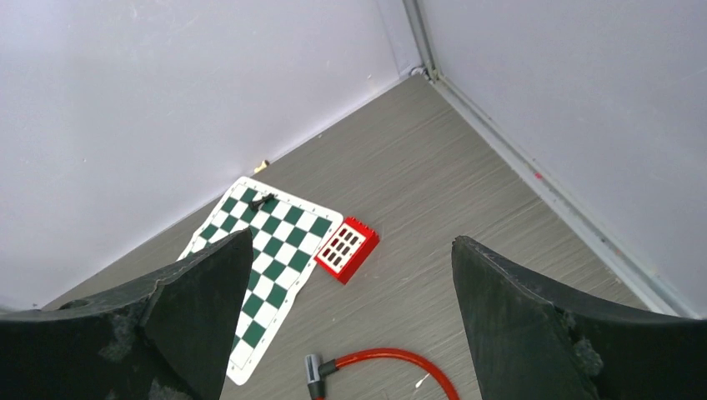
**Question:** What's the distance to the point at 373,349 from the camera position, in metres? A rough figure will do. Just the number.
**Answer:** 0.53

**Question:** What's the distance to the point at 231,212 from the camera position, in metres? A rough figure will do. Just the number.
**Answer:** 0.81

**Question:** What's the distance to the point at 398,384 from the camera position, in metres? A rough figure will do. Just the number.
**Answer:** 0.49

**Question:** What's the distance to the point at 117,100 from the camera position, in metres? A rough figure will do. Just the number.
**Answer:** 0.65

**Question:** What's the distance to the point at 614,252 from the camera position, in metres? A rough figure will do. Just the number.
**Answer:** 0.47

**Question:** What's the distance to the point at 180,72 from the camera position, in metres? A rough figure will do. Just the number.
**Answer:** 0.65

